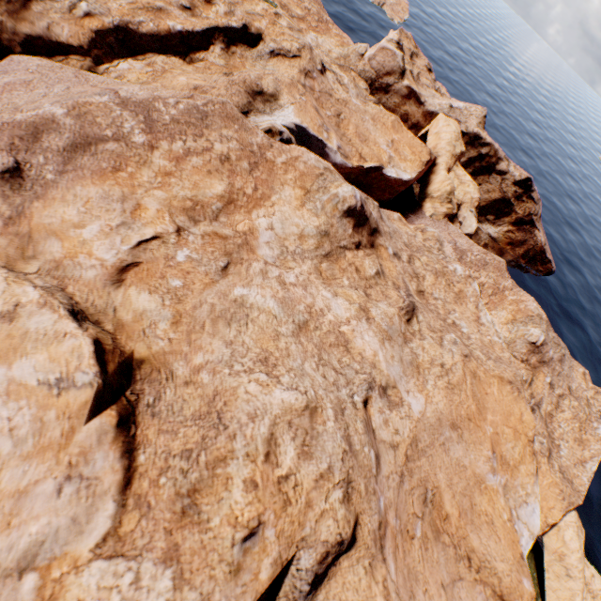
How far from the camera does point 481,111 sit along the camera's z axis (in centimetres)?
5219

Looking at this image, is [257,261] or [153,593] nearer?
[153,593]

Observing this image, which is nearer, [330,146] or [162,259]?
[162,259]

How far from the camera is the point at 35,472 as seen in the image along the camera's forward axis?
9.46 meters

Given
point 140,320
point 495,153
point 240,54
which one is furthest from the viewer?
point 495,153

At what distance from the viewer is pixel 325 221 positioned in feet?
70.7

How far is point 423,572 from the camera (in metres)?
13.9

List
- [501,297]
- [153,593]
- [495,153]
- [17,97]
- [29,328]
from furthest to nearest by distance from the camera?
[495,153] → [501,297] → [17,97] → [29,328] → [153,593]

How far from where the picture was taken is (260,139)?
858 inches

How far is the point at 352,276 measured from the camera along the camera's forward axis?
70.5ft

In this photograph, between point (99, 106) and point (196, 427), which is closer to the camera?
point (196, 427)

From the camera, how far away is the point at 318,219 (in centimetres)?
2152

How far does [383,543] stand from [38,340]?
15.9m

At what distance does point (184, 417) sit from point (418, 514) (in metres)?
12.8

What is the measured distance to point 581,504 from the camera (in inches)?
1428

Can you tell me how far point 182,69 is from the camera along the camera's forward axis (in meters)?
25.5

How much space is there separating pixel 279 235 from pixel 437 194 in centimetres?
3005

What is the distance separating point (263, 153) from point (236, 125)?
253 cm

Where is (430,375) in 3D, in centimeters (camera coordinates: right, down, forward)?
(831, 477, 1920)

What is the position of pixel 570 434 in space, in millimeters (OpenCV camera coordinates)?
(28160, 13958, 31344)

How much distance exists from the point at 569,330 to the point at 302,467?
213 feet

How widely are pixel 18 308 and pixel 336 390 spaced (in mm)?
13579

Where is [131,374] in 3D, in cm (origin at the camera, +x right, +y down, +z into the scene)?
(-716, 313, 1276)
